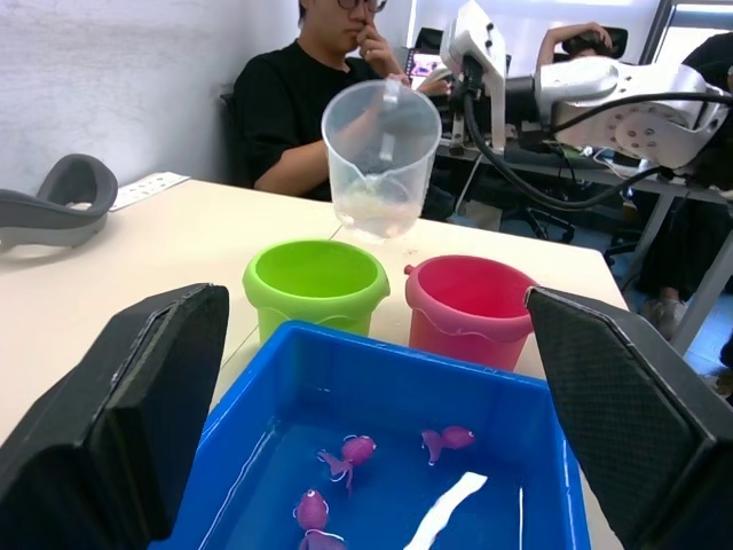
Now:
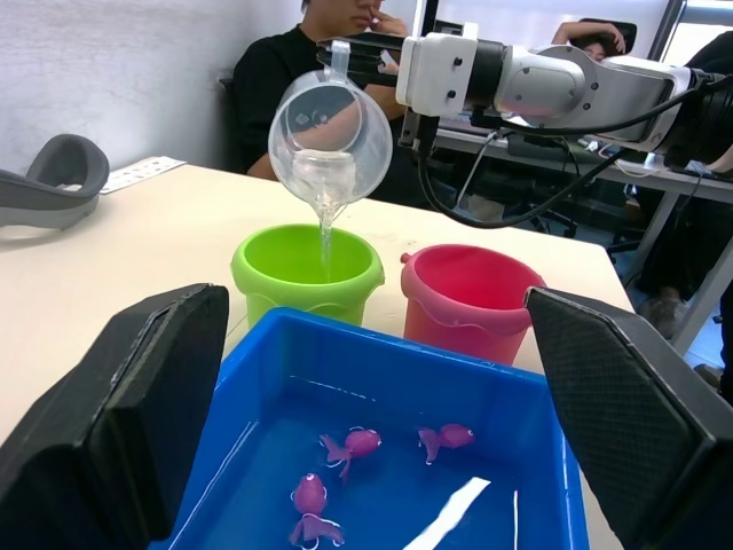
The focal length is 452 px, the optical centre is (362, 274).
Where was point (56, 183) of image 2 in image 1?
[65, 202]
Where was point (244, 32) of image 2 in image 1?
[242, 49]
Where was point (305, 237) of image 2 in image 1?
[313, 252]
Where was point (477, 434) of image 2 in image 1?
[477, 436]
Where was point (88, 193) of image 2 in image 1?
[98, 211]
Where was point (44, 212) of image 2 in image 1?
[56, 231]
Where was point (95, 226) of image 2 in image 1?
[105, 243]
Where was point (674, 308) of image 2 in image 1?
[673, 309]
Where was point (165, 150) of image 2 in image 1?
[169, 166]
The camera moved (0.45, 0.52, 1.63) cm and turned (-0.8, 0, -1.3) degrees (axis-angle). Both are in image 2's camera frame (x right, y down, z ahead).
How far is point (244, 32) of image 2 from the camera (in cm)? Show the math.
Same point in image 1: (242, 49)
Lens distortion: small
Without the rotation = (242, 49) rotated by (0.8, 0, 1.3) degrees = (246, 38)
Shift in y = 38 − 32 = 6 px, too small to triangulate
Estimated depth ≈ 97.0 cm
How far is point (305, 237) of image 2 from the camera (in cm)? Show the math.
Same point in image 1: (313, 252)
Lens distortion: small
Without the rotation = (313, 252) rotated by (0.8, 0, 1.3) degrees = (314, 245)
Shift in x = 314 − 305 = 9 px, too small to triangulate
Estimated depth ≈ 39.6 cm
